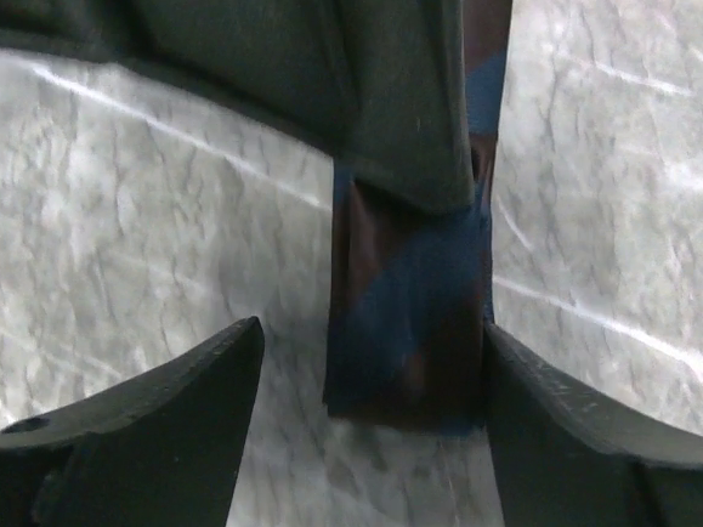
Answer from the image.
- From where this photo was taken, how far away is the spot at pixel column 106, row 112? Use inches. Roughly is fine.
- 7 in
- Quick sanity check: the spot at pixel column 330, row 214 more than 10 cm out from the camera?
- Yes
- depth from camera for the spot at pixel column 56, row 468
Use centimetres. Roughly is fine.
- 6 cm
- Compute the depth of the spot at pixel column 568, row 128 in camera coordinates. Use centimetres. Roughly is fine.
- 16 cm
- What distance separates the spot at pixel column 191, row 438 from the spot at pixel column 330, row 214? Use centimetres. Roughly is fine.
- 8 cm
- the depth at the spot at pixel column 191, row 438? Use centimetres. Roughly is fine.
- 10 cm
